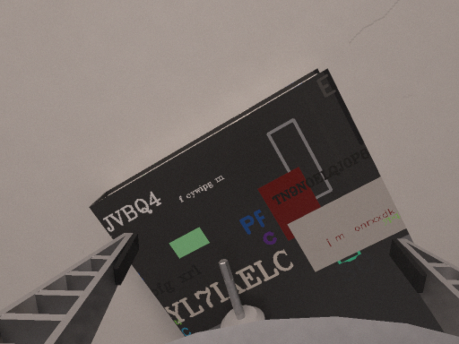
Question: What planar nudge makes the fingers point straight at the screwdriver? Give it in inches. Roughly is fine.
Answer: 0 inches left and 2 inches down

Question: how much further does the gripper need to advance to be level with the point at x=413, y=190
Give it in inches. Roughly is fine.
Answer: roughly 2 inches

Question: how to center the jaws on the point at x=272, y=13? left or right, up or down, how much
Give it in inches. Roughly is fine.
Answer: 0 inches right and 3 inches up

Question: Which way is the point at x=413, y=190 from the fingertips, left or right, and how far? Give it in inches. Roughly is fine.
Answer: 3 inches right

